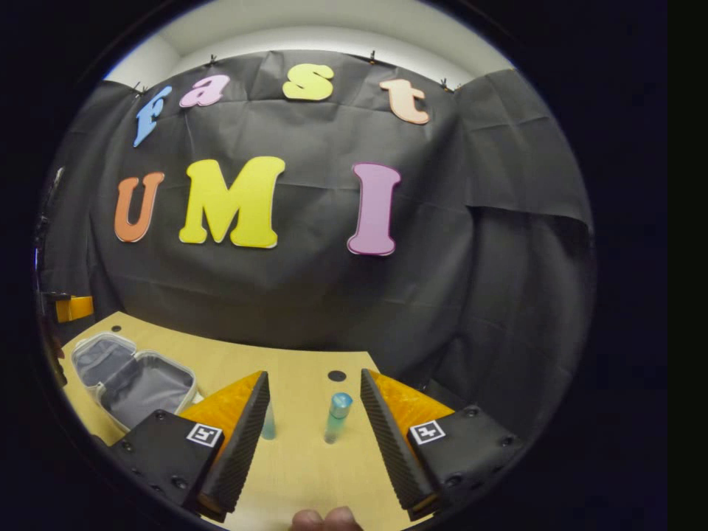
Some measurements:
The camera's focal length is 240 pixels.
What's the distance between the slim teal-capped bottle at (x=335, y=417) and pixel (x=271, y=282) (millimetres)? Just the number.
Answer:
517
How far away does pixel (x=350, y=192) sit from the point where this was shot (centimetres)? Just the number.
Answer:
75.6
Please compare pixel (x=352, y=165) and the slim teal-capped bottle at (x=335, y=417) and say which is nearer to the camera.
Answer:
slim teal-capped bottle at (x=335, y=417)
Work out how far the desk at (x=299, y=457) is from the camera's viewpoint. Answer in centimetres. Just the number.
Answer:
30.3
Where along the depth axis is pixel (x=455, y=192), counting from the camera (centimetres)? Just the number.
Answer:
87.5
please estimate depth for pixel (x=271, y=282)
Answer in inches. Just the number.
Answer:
28.9
